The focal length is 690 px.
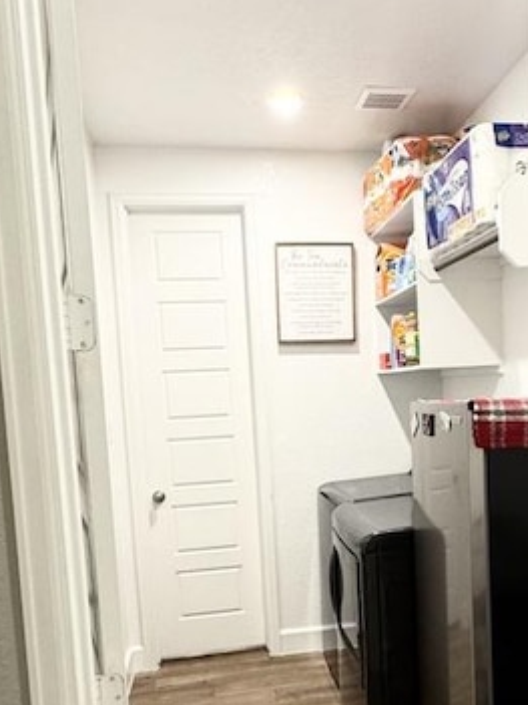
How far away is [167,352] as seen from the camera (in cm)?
352

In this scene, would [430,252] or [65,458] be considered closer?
[65,458]

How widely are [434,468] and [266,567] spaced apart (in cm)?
174

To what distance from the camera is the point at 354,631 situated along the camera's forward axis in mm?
2371

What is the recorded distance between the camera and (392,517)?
2379mm

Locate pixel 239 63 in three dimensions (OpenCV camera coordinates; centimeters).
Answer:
(-6, -100, 266)

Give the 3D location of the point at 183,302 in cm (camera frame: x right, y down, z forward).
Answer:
(-37, -21, 354)

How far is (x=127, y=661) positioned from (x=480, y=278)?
200cm

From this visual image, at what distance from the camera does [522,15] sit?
2.31 metres

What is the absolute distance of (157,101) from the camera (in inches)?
119

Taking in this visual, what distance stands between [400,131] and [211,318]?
125 centimetres

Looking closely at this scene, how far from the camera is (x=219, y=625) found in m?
3.46

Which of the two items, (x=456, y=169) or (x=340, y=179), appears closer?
(x=456, y=169)

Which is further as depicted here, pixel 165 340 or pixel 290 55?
pixel 165 340

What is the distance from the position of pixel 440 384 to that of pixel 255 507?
3.73 feet

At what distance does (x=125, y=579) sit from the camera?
11.2ft

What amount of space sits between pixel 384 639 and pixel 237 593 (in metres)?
1.45

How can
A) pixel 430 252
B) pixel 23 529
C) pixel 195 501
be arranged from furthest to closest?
pixel 195 501 → pixel 430 252 → pixel 23 529

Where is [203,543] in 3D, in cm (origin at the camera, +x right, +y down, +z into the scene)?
(-30, 101, 348)

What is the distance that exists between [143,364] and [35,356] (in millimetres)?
2563

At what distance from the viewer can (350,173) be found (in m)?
3.54

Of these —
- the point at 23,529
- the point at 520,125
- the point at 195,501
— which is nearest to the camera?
the point at 23,529

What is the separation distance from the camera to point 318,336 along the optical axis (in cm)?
348
